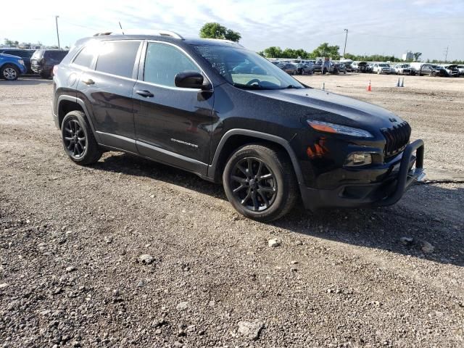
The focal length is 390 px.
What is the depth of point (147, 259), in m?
3.176
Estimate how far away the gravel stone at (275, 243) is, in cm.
354.5
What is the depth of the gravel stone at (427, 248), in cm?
353.1
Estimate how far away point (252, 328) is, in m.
2.424
